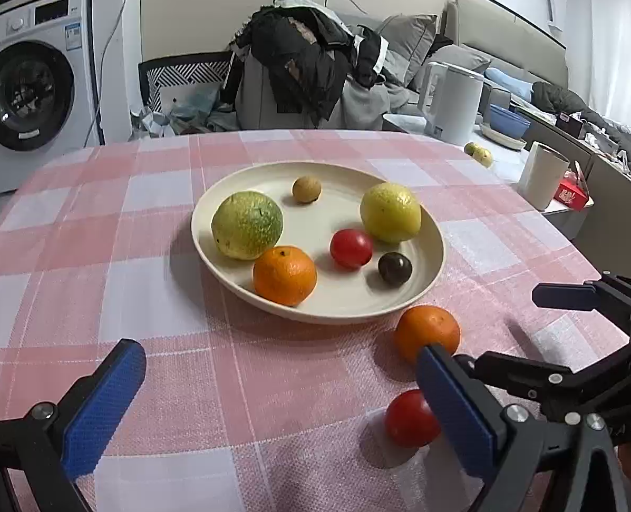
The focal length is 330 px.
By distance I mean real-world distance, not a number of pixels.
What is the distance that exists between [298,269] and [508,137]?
1.093 m

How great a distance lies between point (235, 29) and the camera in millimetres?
1385

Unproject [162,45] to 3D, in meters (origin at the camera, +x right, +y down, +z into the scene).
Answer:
(-0.776, -1.120, 1.304)

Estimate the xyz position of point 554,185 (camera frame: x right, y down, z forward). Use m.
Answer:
(0.532, -0.147, 0.557)

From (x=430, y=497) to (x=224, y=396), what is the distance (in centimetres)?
12.3

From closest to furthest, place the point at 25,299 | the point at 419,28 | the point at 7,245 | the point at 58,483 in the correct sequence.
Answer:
the point at 58,483 → the point at 25,299 → the point at 7,245 → the point at 419,28

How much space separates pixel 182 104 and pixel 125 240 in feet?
5.267

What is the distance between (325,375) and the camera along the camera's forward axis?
0.175 m

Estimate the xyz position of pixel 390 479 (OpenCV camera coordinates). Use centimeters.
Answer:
(4.0, 11.1, 13.1)

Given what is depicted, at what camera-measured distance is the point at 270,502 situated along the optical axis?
0.116m

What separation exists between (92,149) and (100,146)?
0.014 meters

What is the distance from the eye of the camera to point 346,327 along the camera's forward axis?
0.670ft

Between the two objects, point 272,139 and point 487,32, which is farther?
point 487,32

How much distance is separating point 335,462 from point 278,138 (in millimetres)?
406

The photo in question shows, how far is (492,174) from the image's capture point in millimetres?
460

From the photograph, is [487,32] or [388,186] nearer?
[388,186]

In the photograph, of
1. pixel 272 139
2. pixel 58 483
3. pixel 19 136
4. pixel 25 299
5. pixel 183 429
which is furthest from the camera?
pixel 19 136

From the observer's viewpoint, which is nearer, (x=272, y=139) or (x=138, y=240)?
(x=138, y=240)

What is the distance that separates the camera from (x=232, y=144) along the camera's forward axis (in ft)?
1.330

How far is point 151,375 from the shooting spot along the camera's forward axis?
15.5 cm

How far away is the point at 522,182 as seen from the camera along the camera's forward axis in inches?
25.43

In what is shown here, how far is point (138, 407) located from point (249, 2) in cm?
184.9

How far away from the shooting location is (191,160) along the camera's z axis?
35.6 centimetres
